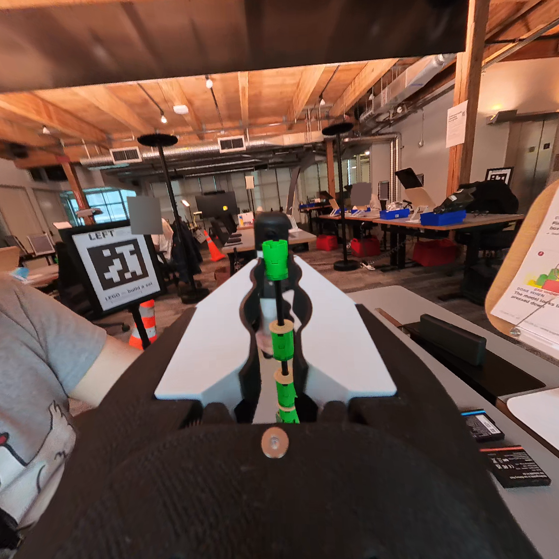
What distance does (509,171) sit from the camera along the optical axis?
2802 millimetres

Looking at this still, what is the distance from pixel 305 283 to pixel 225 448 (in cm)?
7.2

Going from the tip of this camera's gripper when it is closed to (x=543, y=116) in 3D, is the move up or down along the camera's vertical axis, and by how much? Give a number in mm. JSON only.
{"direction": "up", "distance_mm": 3347}

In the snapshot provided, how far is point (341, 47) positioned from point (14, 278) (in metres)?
3.279

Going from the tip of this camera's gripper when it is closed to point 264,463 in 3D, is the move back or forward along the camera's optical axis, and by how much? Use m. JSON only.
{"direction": "back", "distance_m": 0.106}

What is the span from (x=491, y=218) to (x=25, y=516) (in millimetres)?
2881

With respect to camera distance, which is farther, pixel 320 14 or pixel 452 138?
pixel 452 138

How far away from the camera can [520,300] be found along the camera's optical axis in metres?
0.334

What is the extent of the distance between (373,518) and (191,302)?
313.9 centimetres

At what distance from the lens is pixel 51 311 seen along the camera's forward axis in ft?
1.153

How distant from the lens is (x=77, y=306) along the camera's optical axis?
6.581 feet

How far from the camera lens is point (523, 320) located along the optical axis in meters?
0.316

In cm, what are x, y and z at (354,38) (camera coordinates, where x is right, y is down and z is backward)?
(76.1, -243.4, -237.2)

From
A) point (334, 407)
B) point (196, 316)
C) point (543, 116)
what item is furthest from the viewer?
point (543, 116)

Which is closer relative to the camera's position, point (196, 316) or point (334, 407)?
point (334, 407)

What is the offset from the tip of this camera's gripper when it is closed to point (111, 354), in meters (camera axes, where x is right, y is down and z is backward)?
(-0.278, 0.137, -0.236)

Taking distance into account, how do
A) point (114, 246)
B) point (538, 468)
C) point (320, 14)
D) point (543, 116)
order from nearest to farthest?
point (538, 468)
point (114, 246)
point (320, 14)
point (543, 116)

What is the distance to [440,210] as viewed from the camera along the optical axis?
1.971 metres

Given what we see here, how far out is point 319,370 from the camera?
2.73 inches

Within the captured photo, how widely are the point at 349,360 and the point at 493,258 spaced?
3.344 m

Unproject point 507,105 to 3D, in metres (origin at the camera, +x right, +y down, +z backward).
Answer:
(4.463, -3.394, -4.583)

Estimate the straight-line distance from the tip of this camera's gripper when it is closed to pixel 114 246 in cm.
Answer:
86.8

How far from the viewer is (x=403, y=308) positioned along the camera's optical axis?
2.351ft

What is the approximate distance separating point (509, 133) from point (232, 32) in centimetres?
581.3

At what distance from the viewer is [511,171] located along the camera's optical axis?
279.5 cm

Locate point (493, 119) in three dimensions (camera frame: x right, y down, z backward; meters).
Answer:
(4.016, -2.999, -4.404)

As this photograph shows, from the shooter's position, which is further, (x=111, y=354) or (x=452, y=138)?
(x=452, y=138)
